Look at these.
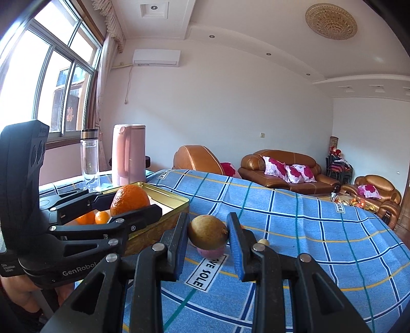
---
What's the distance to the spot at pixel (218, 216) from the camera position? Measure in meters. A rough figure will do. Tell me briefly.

Estimated at 0.4 m.

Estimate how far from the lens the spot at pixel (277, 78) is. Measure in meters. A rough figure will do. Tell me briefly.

Around 2.6 m.

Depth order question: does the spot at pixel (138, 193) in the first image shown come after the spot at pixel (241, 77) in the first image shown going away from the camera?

No

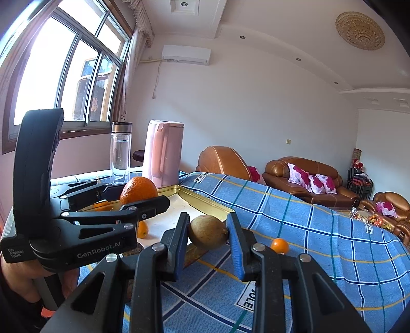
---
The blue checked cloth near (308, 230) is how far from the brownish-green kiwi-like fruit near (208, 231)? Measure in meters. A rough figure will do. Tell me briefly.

It's about 0.4 m.

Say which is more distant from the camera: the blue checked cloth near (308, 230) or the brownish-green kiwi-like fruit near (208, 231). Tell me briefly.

The blue checked cloth, by depth.

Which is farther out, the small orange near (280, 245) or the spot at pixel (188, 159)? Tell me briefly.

The spot at pixel (188, 159) is more distant.

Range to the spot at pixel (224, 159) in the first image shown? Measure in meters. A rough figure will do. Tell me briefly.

2.8 m.

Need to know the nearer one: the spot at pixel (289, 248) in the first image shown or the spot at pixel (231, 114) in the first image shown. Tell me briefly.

The spot at pixel (289, 248) in the first image shown is closest.

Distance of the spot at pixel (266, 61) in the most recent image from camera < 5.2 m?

Yes

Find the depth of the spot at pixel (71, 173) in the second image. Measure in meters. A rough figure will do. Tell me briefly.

I'd estimate 1.1 m.

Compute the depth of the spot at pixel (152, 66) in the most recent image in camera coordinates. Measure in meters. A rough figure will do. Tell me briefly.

Maybe 2.1 m.

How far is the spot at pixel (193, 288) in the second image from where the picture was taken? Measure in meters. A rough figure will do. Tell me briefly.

About 0.2 m.

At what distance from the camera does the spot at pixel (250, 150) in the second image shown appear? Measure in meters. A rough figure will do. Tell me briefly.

It's 2.6 m away.

